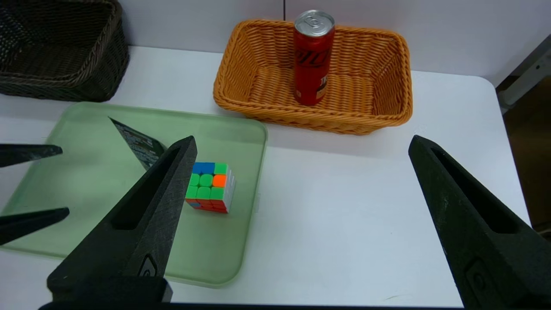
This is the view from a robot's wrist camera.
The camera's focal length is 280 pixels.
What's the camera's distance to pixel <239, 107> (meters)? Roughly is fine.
Maybe 0.41 m.

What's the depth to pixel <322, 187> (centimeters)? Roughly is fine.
Its depth is about 44 cm.

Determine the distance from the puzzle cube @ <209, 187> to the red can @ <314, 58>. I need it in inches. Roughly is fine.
About 9 in.

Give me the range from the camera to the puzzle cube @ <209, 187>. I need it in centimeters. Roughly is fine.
Close to 38 cm.

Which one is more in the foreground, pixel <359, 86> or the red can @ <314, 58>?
The closer one is the red can @ <314, 58>.

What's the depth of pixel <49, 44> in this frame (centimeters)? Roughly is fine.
Approximately 60 cm.

